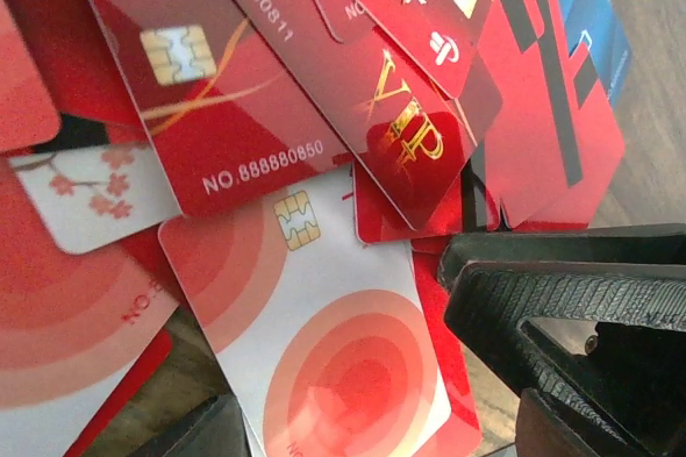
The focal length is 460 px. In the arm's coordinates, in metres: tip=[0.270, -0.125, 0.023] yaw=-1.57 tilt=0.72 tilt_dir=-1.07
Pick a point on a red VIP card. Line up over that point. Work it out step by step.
Red VIP card: pixel (236, 131)
Going straight down, the gripper lands at: (332, 393)
Gap right in the picture ≈ -0.023 m
Gap up in the picture ≈ 0.059 m
Picture right, in the arm's axes = (cos(yaw), sin(yaw)) = (cos(-1.57), sin(-1.57)) = (0.001, -1.000)
Picture up, in the arm's axes = (-sin(yaw), cos(yaw)) = (1.000, 0.001)
Move = gap right * picture right + gap up * picture up = -0.023 * (0.001, -1.000) + 0.059 * (1.000, 0.001) = (0.059, 0.023) m
New position = tip + move = (0.270, -0.125) + (0.059, 0.023) = (0.329, -0.102) m
Distance to move = sqrt(0.059^2 + 0.023^2) = 0.063 m
Lined up before the move (within 0.02 m)? 0.063 >= 0.02, so no
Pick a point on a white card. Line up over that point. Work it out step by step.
White card: pixel (97, 195)
Going straight down, the gripper lands at: (332, 393)
Gap right in the picture ≈ -0.046 m
Gap up in the picture ≈ 0.047 m
Picture right, in the arm's axes = (cos(yaw), sin(yaw)) = (cos(-1.57), sin(-1.57)) = (0.001, -1.000)
Picture up, in the arm's axes = (-sin(yaw), cos(yaw)) = (1.000, 0.001)
Move = gap right * picture right + gap up * picture up = -0.046 * (0.001, -1.000) + 0.047 * (1.000, 0.001) = (0.047, 0.046) m
New position = tip + move = (0.270, -0.125) + (0.047, 0.046) = (0.317, -0.079) m
Distance to move = sqrt(0.047^2 + 0.046^2) = 0.066 m
Lined up before the move (within 0.02 m)? 0.066 >= 0.02, so no
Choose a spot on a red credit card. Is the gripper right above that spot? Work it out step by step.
Red credit card: pixel (433, 13)
Going straight down, the gripper lands at: (332, 393)
Gap right in the picture ≈ 0.029 m
Gap up in the picture ≈ 0.093 m
Picture right, in the arm's axes = (cos(yaw), sin(yaw)) = (cos(-1.57), sin(-1.57)) = (0.001, -1.000)
Picture up, in the arm's axes = (-sin(yaw), cos(yaw)) = (1.000, 0.001)
Move = gap right * picture right + gap up * picture up = 0.029 * (0.001, -1.000) + 0.093 * (1.000, 0.001) = (0.093, -0.029) m
New position = tip + move = (0.270, -0.125) + (0.093, -0.029) = (0.363, -0.154) m
Distance to move = sqrt(0.093^2 + (-0.029)^2) = 0.097 m
Lined up (within 0.02 m)? 0.097 >= 0.02, so no
